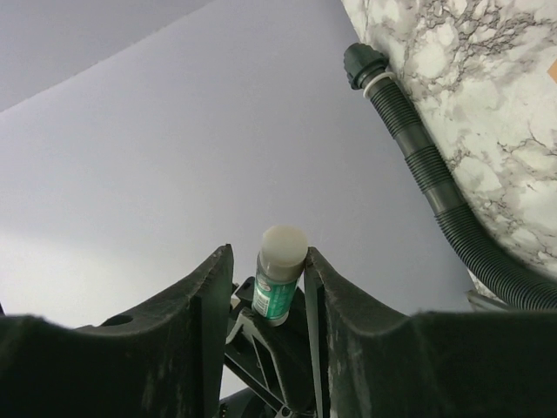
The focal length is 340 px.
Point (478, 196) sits 449 mm from the camera.
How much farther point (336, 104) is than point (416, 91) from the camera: 183 mm.
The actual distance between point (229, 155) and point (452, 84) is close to 436 mm.
